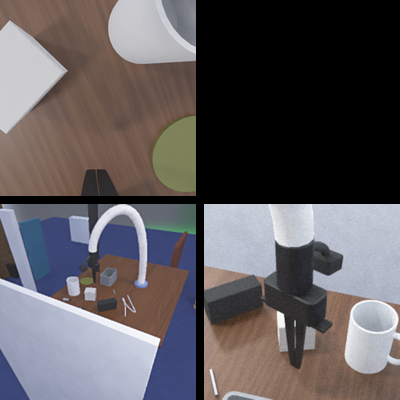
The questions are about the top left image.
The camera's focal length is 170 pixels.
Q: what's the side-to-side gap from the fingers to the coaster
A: 4.9 inches to the right.
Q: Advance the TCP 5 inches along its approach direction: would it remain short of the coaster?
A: No.
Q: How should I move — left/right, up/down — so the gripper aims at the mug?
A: 3.6 inches to the right / 5.3 inches up.
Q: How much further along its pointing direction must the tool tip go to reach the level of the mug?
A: 1.0 inches.
